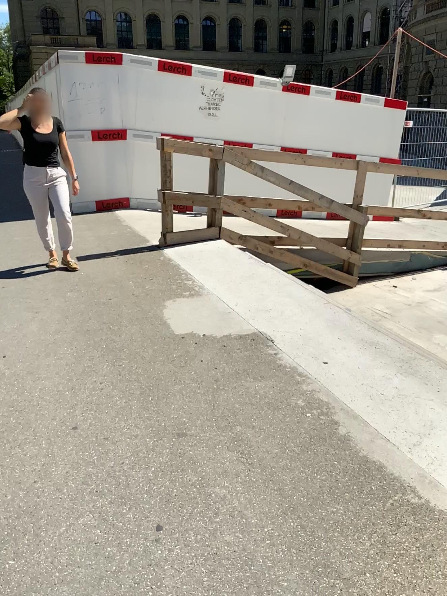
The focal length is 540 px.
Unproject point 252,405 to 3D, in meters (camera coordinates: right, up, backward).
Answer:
(0.14, -0.52, -2.62)

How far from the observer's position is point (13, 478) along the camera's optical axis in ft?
7.06

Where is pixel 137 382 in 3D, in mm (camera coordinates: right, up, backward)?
(-452, -445, -2874)

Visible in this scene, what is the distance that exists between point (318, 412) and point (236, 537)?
856 mm

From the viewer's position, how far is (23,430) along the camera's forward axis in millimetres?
2466

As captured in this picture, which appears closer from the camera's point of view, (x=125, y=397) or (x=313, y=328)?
(x=125, y=397)

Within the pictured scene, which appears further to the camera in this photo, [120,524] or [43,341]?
[43,341]

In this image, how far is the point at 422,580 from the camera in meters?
1.64

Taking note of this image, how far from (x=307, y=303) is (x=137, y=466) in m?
2.03

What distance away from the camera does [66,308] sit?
3.95 metres

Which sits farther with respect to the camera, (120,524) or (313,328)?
(313,328)

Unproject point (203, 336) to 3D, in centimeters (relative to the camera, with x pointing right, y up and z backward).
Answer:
(-12, -24, -341)

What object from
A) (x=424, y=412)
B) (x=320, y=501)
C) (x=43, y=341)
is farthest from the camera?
(x=43, y=341)

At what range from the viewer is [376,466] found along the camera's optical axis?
2.16 meters

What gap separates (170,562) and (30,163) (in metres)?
3.91

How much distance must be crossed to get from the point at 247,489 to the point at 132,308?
2.10 metres

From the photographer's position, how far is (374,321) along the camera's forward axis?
354cm

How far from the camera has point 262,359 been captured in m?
3.08

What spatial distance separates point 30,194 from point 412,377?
11.9ft

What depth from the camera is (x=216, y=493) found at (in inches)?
79.9

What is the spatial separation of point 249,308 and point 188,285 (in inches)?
28.3

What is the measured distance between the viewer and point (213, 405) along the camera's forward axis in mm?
2634

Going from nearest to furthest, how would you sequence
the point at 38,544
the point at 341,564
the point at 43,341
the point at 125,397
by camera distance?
the point at 341,564 < the point at 38,544 < the point at 125,397 < the point at 43,341
